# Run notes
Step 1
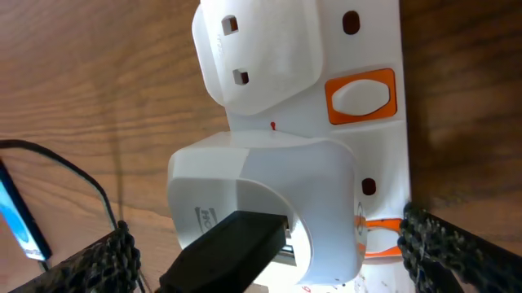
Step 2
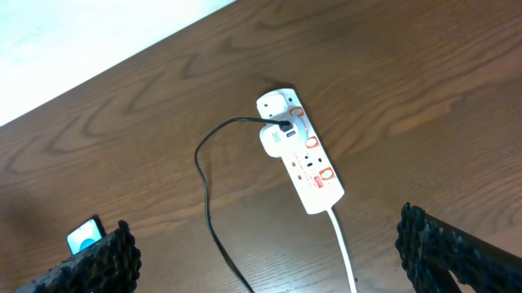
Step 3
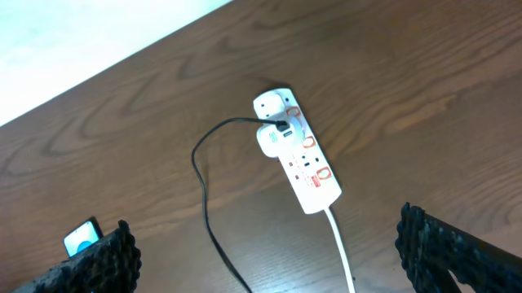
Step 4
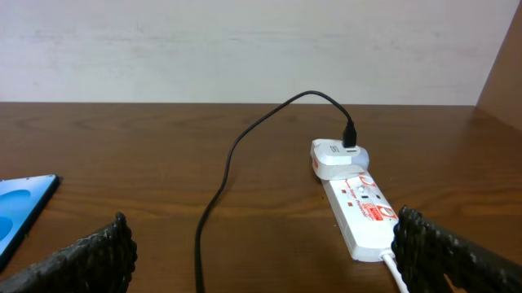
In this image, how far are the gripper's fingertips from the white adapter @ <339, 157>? That's about 25.8cm.
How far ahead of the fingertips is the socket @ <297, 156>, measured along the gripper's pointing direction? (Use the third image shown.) Approximately 30.1cm.
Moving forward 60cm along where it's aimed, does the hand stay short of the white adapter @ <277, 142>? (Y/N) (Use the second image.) N
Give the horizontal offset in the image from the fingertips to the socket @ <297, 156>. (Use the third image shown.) 6.0cm right to line up with the socket @ <297, 156>.
